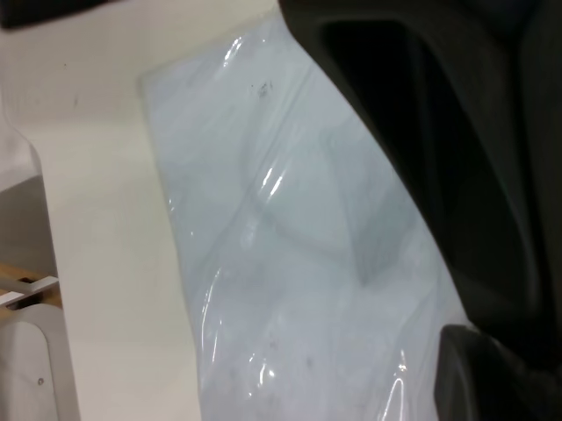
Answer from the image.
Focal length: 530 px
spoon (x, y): Spoon not visible
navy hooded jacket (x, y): Not in frame
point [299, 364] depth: 29cm
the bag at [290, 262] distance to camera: 31cm
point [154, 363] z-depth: 31cm
